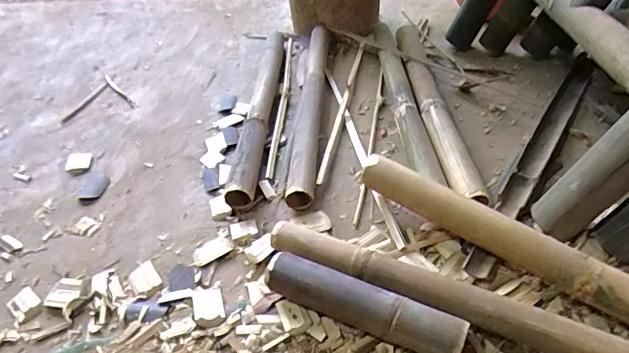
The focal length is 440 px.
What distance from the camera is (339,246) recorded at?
2.052ft

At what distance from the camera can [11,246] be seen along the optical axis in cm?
75.4

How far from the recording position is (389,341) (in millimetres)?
545

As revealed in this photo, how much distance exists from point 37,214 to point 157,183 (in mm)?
219

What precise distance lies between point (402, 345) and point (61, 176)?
2.394ft

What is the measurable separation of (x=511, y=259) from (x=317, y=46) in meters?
0.733

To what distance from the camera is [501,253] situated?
24.04 inches

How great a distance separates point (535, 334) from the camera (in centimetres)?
51.9

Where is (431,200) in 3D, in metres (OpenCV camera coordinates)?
(0.175, 0.036, 0.659)

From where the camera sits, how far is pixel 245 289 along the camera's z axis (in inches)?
25.79

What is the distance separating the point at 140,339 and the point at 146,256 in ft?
0.505

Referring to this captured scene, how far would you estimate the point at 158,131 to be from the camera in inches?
38.46

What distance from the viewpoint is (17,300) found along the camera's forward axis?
0.667 metres

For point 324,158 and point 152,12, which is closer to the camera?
point 324,158

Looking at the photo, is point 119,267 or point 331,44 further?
point 331,44

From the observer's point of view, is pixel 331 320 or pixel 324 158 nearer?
pixel 331 320

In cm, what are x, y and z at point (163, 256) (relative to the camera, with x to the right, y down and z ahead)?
(-24.2, 12.8, 71.0)

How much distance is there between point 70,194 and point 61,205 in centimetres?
2.7

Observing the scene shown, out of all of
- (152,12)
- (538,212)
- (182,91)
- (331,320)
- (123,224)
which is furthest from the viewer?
(152,12)

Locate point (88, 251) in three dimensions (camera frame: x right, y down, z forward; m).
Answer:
(-0.373, 0.124, 0.731)

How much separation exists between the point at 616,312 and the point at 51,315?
0.756 metres

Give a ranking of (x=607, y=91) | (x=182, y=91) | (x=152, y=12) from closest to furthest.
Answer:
(x=607, y=91) < (x=182, y=91) < (x=152, y=12)

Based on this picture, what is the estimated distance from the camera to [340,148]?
87.4cm
